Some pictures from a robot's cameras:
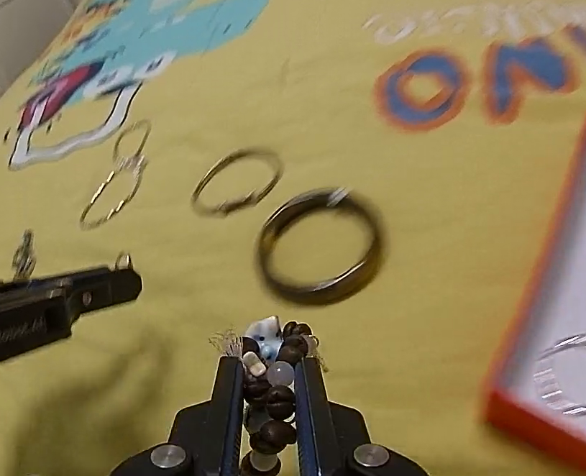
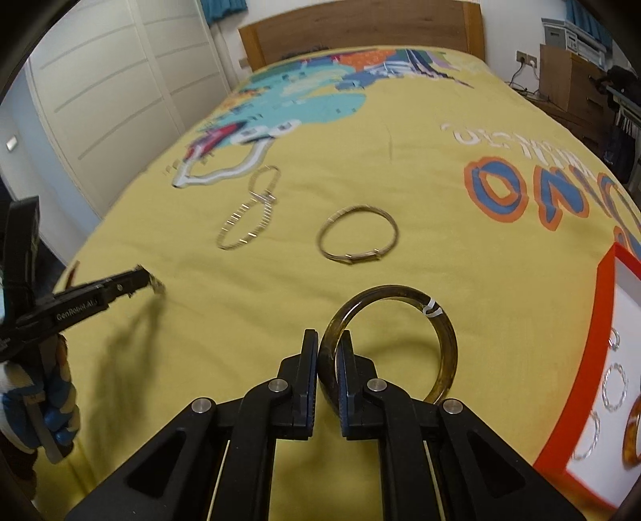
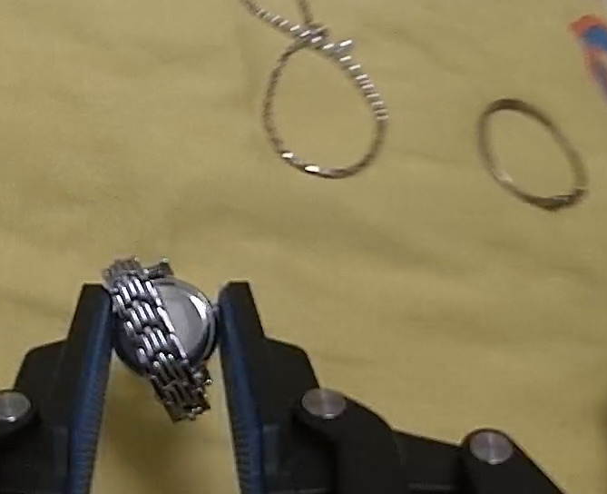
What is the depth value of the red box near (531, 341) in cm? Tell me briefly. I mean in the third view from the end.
Around 18.8cm.
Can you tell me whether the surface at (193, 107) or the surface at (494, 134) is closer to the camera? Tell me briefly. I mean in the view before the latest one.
The surface at (494, 134).
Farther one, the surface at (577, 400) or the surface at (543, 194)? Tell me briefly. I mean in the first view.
Probably the surface at (543, 194).
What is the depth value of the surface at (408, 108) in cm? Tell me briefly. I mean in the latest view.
The depth is 25.4cm.
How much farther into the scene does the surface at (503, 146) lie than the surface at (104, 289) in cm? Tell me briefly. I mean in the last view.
It's 15.5cm deeper.
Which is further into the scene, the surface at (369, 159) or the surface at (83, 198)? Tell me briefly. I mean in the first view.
The surface at (83, 198) lies farther out.
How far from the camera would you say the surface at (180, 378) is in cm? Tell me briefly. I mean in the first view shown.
The depth is 22.7cm.
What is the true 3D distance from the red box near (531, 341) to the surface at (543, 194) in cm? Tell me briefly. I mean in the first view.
It's about 10.1cm.
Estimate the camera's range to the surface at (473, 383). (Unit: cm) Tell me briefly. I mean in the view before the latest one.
It's roughly 12.1cm from the lens.
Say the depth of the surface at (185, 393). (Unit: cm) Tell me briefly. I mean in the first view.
About 21.9cm from the camera.
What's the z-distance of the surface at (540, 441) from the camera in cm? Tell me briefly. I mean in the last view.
It's roughly 19.9cm from the lens.
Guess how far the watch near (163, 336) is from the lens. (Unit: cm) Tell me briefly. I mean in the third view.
Estimated at 11.0cm.
